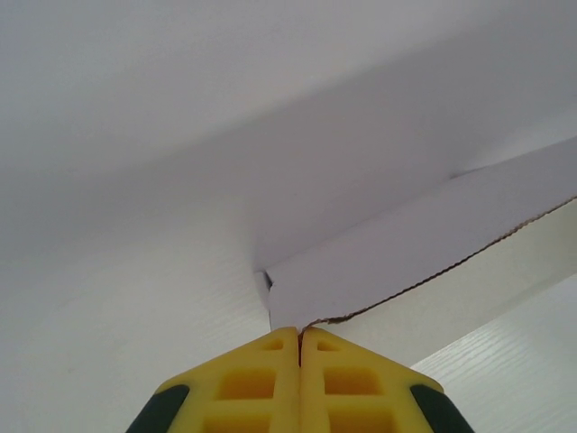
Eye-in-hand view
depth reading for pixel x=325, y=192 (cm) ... 23.4
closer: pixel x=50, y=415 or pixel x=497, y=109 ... pixel x=50, y=415
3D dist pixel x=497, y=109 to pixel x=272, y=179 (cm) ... 17.3
